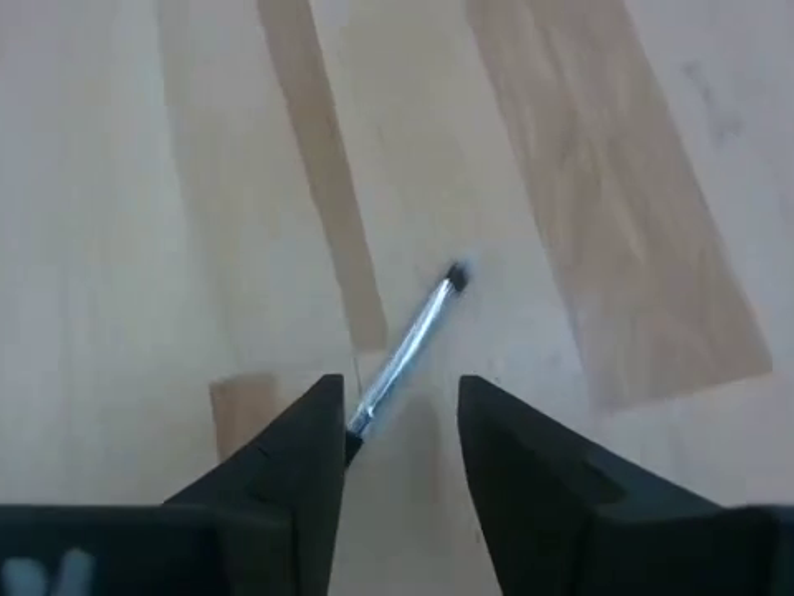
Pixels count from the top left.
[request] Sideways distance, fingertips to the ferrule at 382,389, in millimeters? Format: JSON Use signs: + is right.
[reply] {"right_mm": -3}
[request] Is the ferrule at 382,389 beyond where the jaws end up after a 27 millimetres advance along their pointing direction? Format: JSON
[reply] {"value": false}
